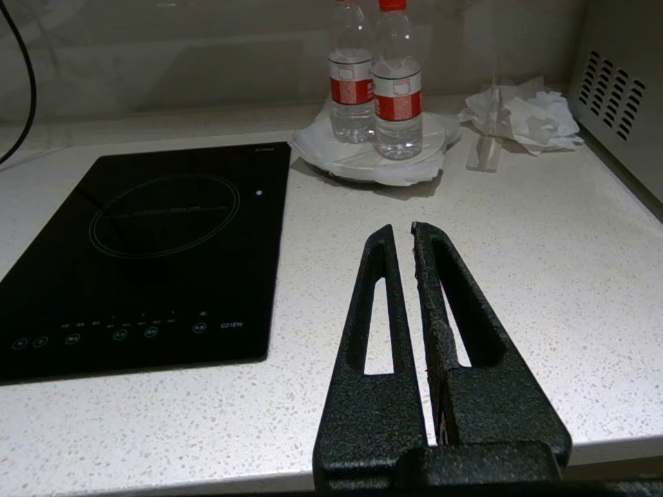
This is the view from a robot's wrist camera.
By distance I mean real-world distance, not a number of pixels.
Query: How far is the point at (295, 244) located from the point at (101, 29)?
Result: 47.4 cm or so.
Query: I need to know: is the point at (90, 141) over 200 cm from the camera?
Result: nope
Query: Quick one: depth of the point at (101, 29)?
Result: Approximately 70.8 cm.
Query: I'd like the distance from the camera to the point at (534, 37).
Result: The point at (534, 37) sits about 70.6 cm away.
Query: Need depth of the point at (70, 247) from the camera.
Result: The camera is 57.7 cm from the point at (70, 247).
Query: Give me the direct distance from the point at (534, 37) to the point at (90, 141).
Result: I get 77.3 cm.
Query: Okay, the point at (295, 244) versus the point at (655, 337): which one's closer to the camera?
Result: The point at (655, 337), I think.
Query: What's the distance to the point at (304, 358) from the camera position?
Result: Maybe 41.8 cm.
